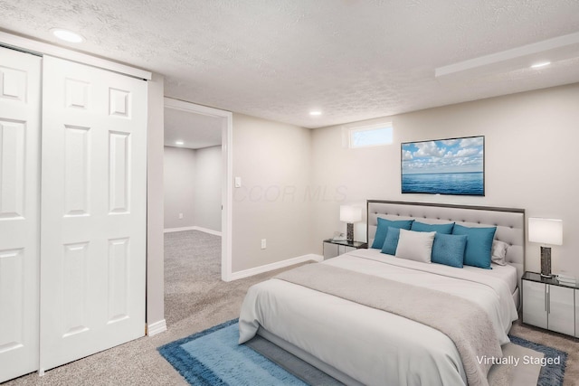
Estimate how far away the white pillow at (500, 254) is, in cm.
314.1
